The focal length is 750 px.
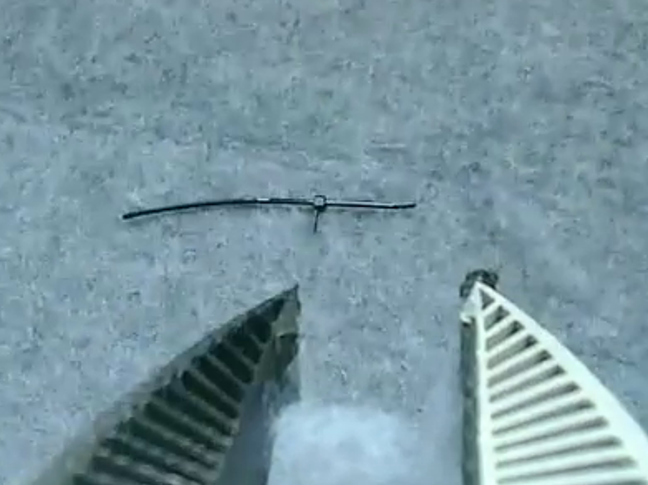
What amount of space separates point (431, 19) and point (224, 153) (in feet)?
0.299

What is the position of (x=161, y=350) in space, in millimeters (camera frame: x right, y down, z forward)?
(-59, 39, 277)

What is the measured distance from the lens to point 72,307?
285mm

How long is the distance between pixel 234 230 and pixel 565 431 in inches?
7.57

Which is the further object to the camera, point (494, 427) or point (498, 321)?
point (498, 321)

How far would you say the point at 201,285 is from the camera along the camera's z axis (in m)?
0.276

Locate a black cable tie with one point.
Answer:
[320, 202]

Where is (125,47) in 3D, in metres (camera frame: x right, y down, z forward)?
(-0.079, -0.077, 0.293)

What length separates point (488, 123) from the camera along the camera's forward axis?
10.33 inches

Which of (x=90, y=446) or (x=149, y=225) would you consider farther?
(x=149, y=225)

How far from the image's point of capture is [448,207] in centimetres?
26.2

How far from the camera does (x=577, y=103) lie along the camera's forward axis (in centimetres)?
25.7

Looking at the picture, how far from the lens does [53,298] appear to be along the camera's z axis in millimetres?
287

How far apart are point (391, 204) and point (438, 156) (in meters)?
0.024

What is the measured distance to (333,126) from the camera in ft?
0.896

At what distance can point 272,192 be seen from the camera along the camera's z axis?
0.275m

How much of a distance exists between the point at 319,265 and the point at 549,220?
0.081 m

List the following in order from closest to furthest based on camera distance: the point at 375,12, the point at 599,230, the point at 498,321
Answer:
the point at 498,321 → the point at 599,230 → the point at 375,12
